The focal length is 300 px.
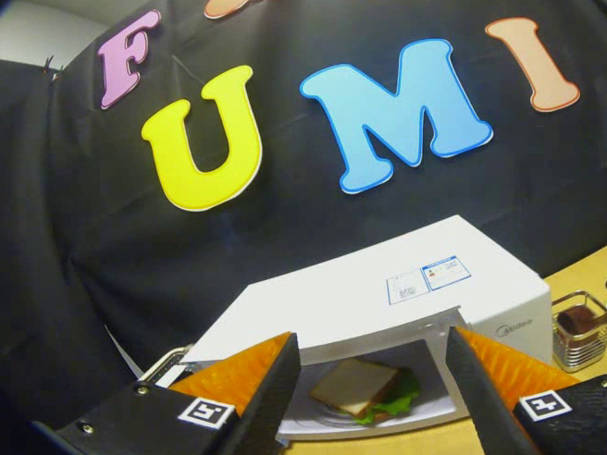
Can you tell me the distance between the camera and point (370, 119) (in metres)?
0.530

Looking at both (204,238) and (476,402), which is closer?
(476,402)

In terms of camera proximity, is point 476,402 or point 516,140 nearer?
point 476,402

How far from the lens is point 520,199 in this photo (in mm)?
482

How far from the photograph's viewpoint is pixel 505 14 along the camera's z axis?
40.9 cm

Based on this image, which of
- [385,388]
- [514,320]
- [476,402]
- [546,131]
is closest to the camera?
[476,402]

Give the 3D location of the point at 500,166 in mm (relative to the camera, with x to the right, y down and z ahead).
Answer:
(386, -136, 484)

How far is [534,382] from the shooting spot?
7.1 centimetres

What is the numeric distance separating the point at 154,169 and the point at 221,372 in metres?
0.661

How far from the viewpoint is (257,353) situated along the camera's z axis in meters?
0.130

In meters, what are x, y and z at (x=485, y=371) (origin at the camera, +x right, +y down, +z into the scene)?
(0.068, 0.068, 0.089)

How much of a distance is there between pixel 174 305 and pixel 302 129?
57.0cm

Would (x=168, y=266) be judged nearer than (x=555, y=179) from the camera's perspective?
No

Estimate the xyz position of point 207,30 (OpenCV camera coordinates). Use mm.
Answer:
(-278, -539, 564)

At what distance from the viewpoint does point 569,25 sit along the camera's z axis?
351 millimetres

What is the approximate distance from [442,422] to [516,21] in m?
0.933

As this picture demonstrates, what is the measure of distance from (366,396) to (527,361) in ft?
1.042

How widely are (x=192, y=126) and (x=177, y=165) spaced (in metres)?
0.103

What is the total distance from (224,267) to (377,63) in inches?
23.24

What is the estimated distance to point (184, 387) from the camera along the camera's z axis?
9.6 cm

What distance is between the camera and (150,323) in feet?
2.304

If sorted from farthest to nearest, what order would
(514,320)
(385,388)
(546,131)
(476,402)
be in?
(546,131) > (385,388) > (514,320) > (476,402)

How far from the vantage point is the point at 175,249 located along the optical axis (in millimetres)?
667
